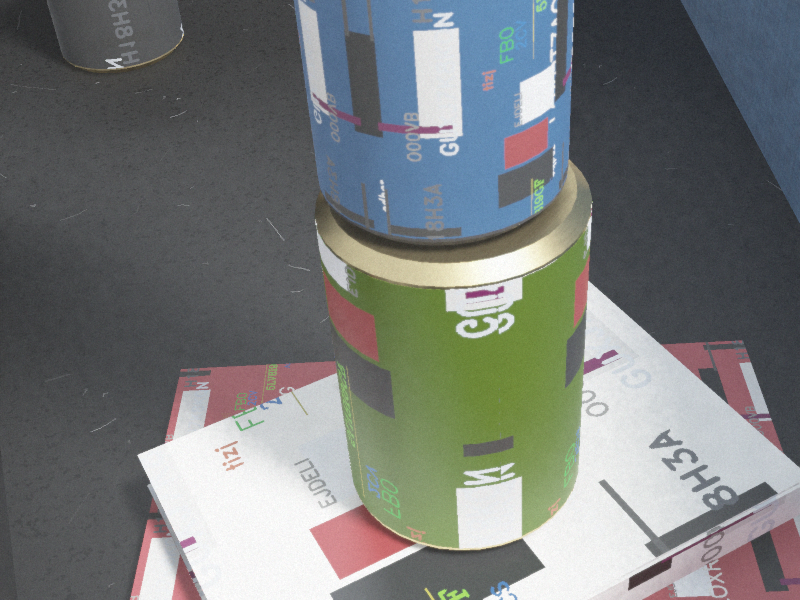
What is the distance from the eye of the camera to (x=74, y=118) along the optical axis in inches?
24.23

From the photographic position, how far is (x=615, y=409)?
37.9cm

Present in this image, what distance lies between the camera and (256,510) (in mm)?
356

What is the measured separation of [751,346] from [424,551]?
174 millimetres

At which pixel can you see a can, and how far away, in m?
[462, 371], 0.286 m

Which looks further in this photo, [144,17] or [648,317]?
[144,17]

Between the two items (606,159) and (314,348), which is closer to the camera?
(314,348)

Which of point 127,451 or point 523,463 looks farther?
point 127,451

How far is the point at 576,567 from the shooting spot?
330 millimetres

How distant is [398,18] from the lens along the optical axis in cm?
23.3

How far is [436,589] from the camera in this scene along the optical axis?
32.8 centimetres

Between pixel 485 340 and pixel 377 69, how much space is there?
0.250 ft

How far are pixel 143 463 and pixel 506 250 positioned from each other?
0.167 metres

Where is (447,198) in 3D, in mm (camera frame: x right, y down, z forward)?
(11, -24, 261)

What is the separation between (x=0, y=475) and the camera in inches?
15.91

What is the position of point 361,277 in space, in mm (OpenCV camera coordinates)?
(-10, -6, 278)

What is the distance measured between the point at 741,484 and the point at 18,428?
268 mm

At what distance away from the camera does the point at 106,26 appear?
0.631 m
